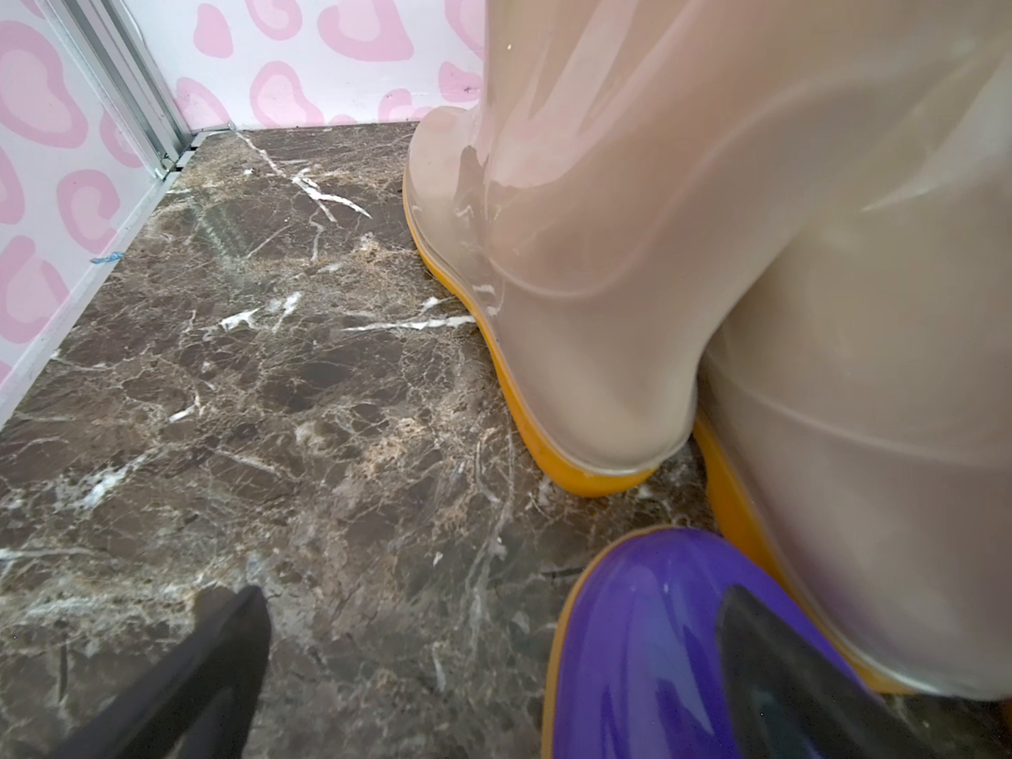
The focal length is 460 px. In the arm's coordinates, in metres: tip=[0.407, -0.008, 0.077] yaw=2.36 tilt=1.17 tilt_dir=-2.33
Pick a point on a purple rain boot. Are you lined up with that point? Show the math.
Purple rain boot: at (730, 636)
Where the gripper would land if it went straight down: (498, 664)
Gap right in the picture ≈ 0.047 m
Gap up in the picture ≈ -0.005 m (as if seen from straight overhead; perspective puts the point's pixel above the landing spot)
Picture right, in the arm's axes = (cos(yaw), sin(yaw)) = (cos(2.36), sin(2.36)) = (-0.710, 0.704)
Picture up, in the arm's axes = (-sin(yaw), cos(yaw)) = (-0.704, -0.710)
Move = gap right * picture right + gap up * picture up = 0.047 * (-0.710, 0.704) + (-0.005) * (-0.704, -0.710) = (-0.030, 0.037) m
Target = tip + move = (0.407, -0.008) + (-0.030, 0.037) = (0.377, 0.029) m
Distance to move = sqrt((-0.030)^2 + 0.037^2) = 0.048 m
Lined up (within 0.02 m)? 0.048 >= 0.02, so no
